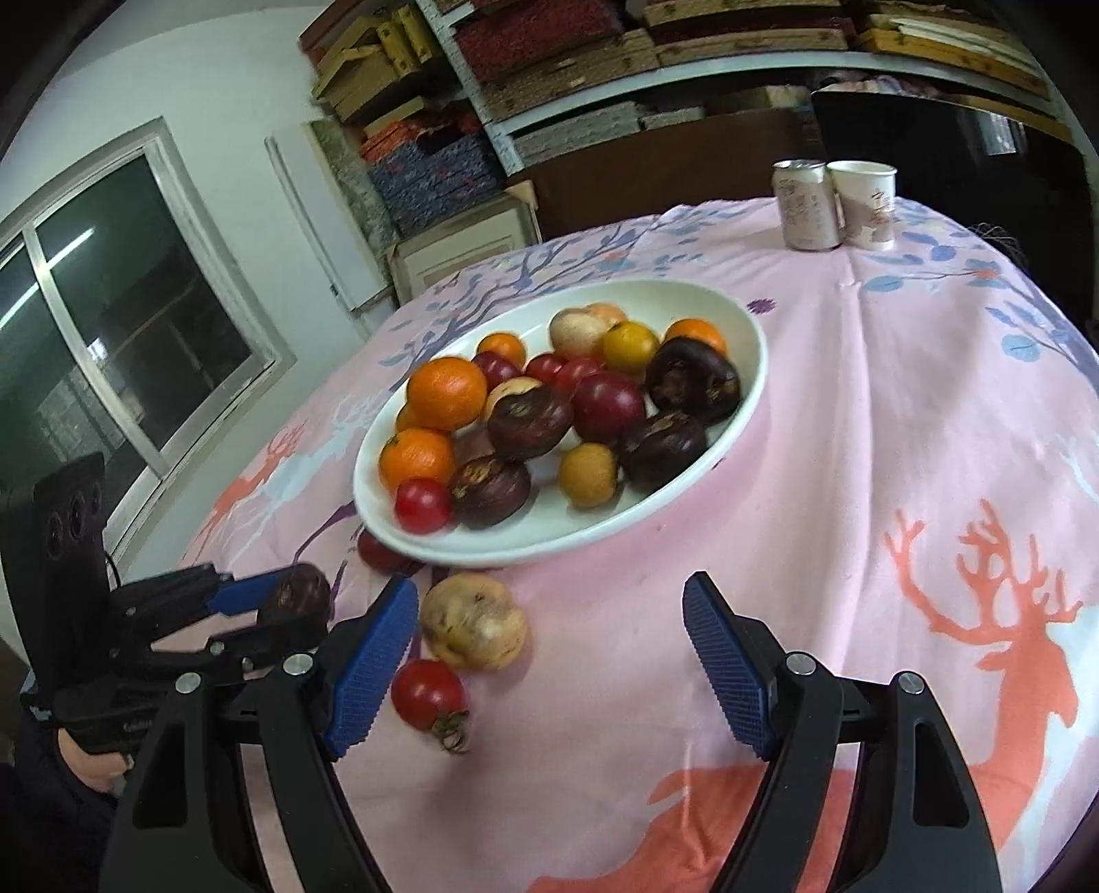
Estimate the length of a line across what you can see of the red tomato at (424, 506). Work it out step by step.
Actual span ≈ 2.9 cm
Endpoints: (394, 506), (452, 506)
Span in pixels = 452 - 394 = 58 px
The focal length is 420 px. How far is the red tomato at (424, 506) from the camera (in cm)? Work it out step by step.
Depth = focal length × actual span / span in pixels = 420 × 2.9 / 58 = 21.0 cm
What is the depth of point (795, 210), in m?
0.30
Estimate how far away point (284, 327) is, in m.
1.17
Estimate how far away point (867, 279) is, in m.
0.25
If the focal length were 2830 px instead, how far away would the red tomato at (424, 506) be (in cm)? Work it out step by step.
Depth = focal length × actual span / span in pixels = 2830 × 2.9 / 58 = 141.5 cm
